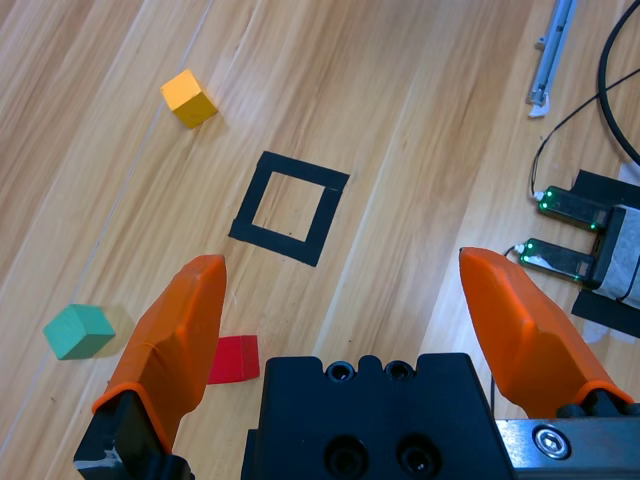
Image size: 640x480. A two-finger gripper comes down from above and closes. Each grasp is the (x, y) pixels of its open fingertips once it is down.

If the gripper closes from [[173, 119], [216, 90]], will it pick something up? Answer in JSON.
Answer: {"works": true}

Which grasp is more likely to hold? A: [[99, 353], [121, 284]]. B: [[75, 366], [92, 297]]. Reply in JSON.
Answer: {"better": "B", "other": "slips"}

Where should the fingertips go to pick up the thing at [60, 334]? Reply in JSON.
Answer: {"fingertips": [[80, 370], [93, 295]]}

